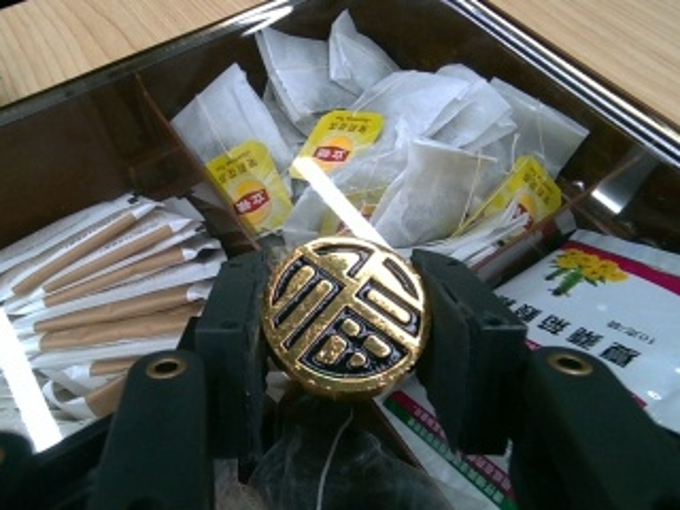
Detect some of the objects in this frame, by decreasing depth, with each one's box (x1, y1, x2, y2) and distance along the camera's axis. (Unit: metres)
- white tea bag: [327, 11, 400, 96]; 0.185 m
- white tea bag: [255, 28, 357, 134]; 0.177 m
- white tea bag: [172, 64, 293, 174]; 0.170 m
- white tea bag: [491, 79, 589, 178]; 0.163 m
- white tea bag: [431, 66, 516, 151]; 0.160 m
- white tea bag: [348, 70, 470, 144]; 0.159 m
- white tea bag: [372, 138, 493, 246]; 0.150 m
- brown white paper packet: [42, 238, 221, 308]; 0.145 m
- brown white paper packet: [13, 251, 225, 336]; 0.143 m
- brown white paper packet: [4, 221, 204, 317]; 0.135 m
- brown white paper packet: [23, 302, 202, 353]; 0.127 m
- brown white paper packet: [30, 334, 181, 370]; 0.120 m
- brown white paper packet: [42, 376, 125, 421]; 0.110 m

